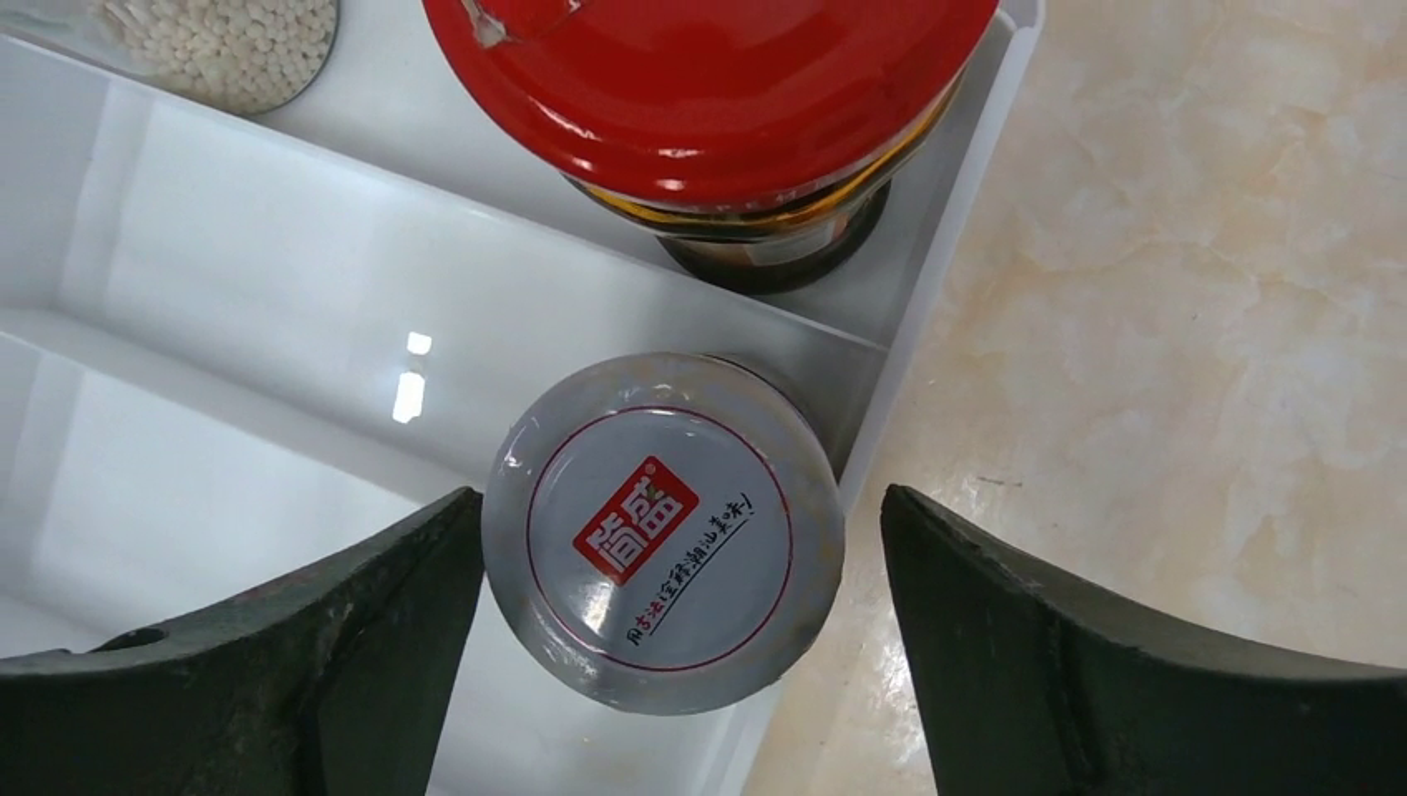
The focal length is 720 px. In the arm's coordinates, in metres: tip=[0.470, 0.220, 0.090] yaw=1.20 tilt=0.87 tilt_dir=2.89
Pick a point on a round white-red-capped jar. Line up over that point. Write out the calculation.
Round white-red-capped jar: pixel (664, 533)
Spot straight below the gripper: (685, 501)
Gap right in the image ≈ 0.001 m
Gap up in the image ≈ -0.001 m
Image right, in the arm's axes = (cos(yaw), sin(yaw)) = (cos(1.20), sin(1.20)) = (0.362, 0.932)
Image up, in the arm's axes = (-sin(yaw), cos(yaw)) = (-0.932, 0.362)
Move = gap right × image right + gap up × image up = 0.001 × (0.362, 0.932) + (-0.001) × (-0.932, 0.362) = (0.001, 0.001) m
New position = tip + move = (0.470, 0.220) + (0.001, 0.001) = (0.471, 0.221) m
Distance to move = √(0.001² + 0.001²) = 0.001 m
Already lined up (within 0.02 m)? 0.001 < 0.02, so yes
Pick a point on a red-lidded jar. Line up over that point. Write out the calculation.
Red-lidded jar: pixel (714, 83)
Spot straight below the gripper: (685, 501)
Gap right in the image ≈ 0.014 m
Gap up in the image ≈ 0.054 m
Image right, in the arm's axes = (cos(yaw), sin(yaw)) = (cos(1.20), sin(1.20)) = (0.362, 0.932)
Image up, in the arm's axes = (-sin(yaw), cos(yaw)) = (-0.932, 0.362)
Move = gap right × image right + gap up × image up = 0.014 × (0.362, 0.932) + 0.054 × (-0.932, 0.362) = (-0.045, 0.033) m
New position = tip + move = (0.470, 0.220) + (-0.045, 0.033) = (0.425, 0.253) m
Distance to move = √((-0.045)² + 0.033²) = 0.056 m
Already lined up (within 0.02 m)? 0.056 ≥ 0.02, so no
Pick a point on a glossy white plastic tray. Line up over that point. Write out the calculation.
Glossy white plastic tray: pixel (251, 282)
Spot straight below the gripper: (685, 501)
Gap right in the image ≈ -0.151 m
Gap up in the image ≈ 0.057 m
Image right, in the arm's axes = (cos(yaw), sin(yaw)) = (cos(1.20), sin(1.20)) = (0.362, 0.932)
Image up, in the arm's axes = (-sin(yaw), cos(yaw)) = (-0.932, 0.362)
Move = gap right × image right + gap up × image up = -0.151 × (0.362, 0.932) + 0.057 × (-0.932, 0.362) = (-0.108, -0.120) m
New position = tip + move = (0.470, 0.220) + (-0.108, -0.120) = (0.362, 0.100) m
Distance to move = √((-0.108)² + (-0.120)²) = 0.161 m
Already lined up (within 0.02 m)? 0.161 ≥ 0.02, so no
